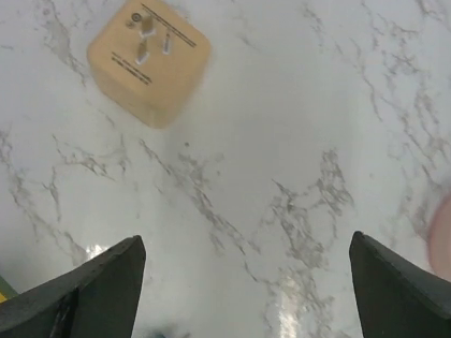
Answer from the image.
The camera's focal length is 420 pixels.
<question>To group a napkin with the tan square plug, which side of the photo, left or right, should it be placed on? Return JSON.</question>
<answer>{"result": "left"}</answer>
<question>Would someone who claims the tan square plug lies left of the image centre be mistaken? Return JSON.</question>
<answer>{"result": "no"}</answer>
